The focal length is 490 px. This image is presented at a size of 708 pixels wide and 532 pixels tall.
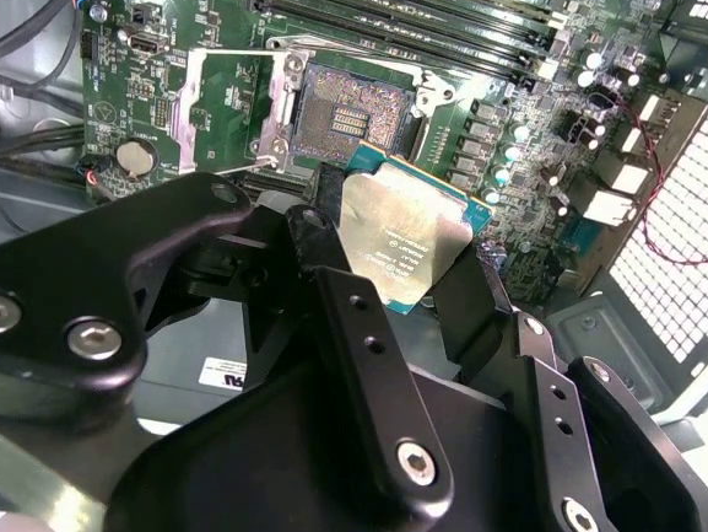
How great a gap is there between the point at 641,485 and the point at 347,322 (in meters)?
0.064

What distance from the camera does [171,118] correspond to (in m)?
0.268

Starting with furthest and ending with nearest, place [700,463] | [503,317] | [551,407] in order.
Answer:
1. [700,463]
2. [503,317]
3. [551,407]

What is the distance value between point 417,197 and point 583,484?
0.086m

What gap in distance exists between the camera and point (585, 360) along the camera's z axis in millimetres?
112

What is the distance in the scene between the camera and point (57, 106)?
0.279 meters

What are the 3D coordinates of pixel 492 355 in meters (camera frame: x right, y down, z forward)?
(0.033, 0.021, 0.116)

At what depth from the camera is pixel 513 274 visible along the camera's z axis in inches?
12.72

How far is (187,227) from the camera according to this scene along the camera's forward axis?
0.090 meters

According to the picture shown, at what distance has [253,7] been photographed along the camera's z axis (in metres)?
0.236

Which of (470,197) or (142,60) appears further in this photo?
(142,60)

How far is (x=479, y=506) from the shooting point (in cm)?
7.0

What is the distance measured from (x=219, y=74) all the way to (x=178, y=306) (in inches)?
7.46

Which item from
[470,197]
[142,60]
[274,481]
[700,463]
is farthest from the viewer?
[142,60]

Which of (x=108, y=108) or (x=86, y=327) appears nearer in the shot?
(x=86, y=327)

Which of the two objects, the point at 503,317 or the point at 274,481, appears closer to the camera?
the point at 274,481

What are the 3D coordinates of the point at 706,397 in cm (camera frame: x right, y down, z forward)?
(14.3, 5.3, 19.3)

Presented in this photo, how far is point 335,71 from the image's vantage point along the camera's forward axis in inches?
9.86

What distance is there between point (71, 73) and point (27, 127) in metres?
0.048

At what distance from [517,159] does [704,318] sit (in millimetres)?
126

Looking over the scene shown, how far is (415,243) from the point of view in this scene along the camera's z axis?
0.477ft

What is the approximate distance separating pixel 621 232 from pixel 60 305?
0.283m

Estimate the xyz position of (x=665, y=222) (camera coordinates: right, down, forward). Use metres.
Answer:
(0.158, -0.022, 0.241)
